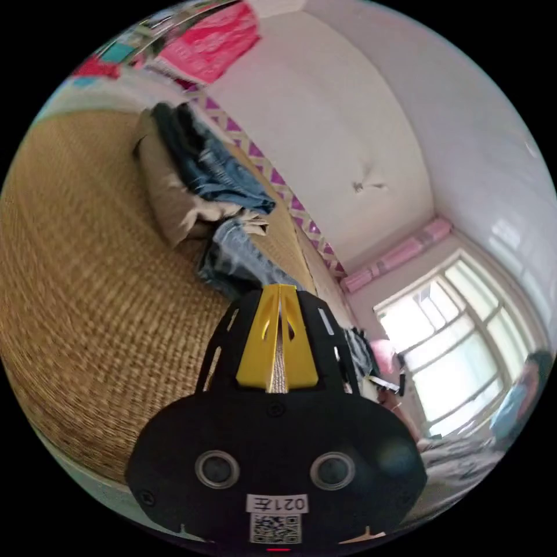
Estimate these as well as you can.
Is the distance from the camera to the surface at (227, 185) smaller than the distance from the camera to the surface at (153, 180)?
no
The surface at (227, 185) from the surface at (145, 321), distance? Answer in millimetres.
396
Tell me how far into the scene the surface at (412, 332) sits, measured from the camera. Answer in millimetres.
2303
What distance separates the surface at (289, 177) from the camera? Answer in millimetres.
2175
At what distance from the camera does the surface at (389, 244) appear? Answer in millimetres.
3112
